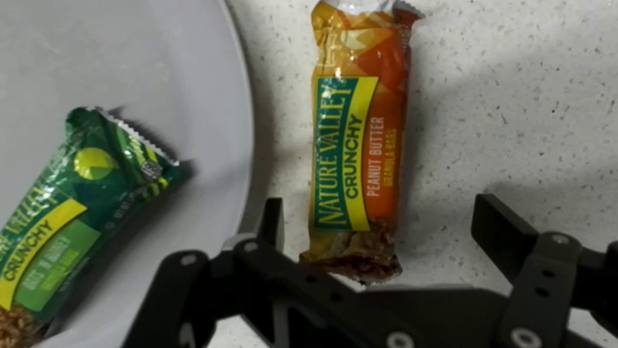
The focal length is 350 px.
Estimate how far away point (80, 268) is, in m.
0.162
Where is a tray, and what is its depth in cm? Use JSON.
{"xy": [202, 87], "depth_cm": 16.2}
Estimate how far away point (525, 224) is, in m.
0.126
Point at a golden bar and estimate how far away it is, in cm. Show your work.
Position in the image: (360, 145)
Opposite edges: (313, 139), (402, 144)
Span in the image = √((402 - 313)² + (144 - 139)²) = 89 px
Physical span ≈ 3.8 cm
Distance = focal length · physical span / span in the image = 350 · 3.8 / 89 = 14.9 cm
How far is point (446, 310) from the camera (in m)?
0.086
